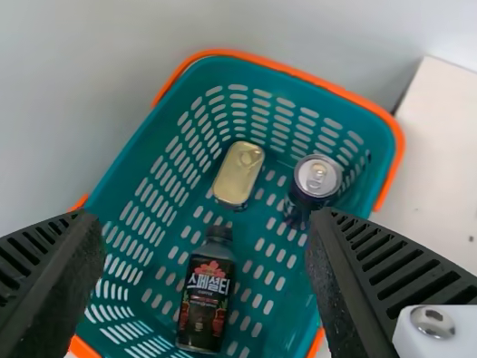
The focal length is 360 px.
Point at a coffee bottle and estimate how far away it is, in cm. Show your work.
Pixel: (205, 305)
Endpoints: (196, 351), (219, 226)
Apparent span = sqrt((219 - 196)**2 + (351 - 226)**2) = 127 px
Real span ~ 16.1 cm
Depth = focal length * real span / apparent span = 360 * 16.1 / 127 = 45.6 cm
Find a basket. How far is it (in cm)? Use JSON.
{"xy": [320, 97], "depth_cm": 43.3}
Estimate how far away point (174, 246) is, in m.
0.546
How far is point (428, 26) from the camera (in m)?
0.444
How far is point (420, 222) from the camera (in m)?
0.401
